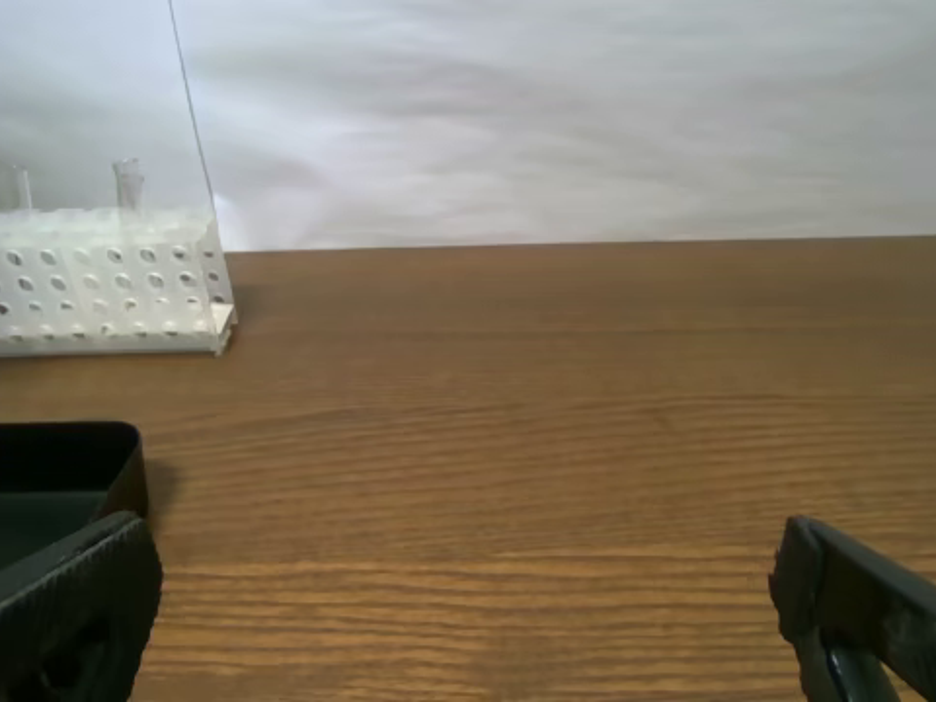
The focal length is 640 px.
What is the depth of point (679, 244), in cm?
63.1
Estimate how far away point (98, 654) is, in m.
0.086
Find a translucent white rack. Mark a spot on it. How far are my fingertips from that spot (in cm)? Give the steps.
Where the fingertips would meet: at (465, 553), depth ≈ 9.9 cm
Translucent white rack: at (69, 281), depth ≈ 44.2 cm
Forward = object depth - fingertip depth = 44.2 - 9.9 = 34.3 cm
Right of the fingertips ≈ -27.5 cm
Down from the fingertips ≈ -8.3 cm
Distance = √(forward² + right² + down²) = √(34.3² + (-27.5)² + (-8.3)²) = 44.7 cm
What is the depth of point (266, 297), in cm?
54.5
